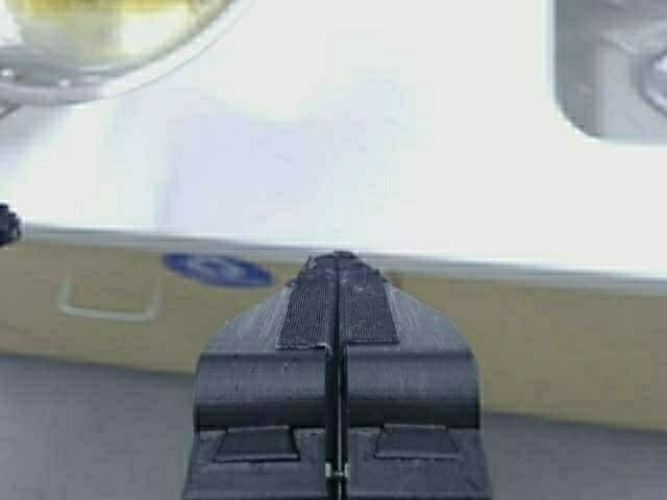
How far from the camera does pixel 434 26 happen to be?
52.9 centimetres
